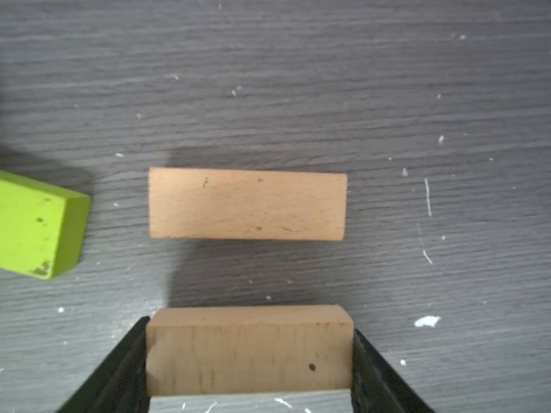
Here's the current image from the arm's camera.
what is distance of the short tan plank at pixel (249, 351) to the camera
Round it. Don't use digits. Eight centimetres
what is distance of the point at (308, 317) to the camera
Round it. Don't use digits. Nine centimetres
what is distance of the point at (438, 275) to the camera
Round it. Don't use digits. Twelve centimetres
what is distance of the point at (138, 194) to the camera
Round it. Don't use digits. Ten centimetres
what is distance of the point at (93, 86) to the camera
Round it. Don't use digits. Nine centimetres
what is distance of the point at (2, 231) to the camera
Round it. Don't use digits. Eight centimetres
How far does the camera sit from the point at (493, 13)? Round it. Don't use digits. Eleven centimetres
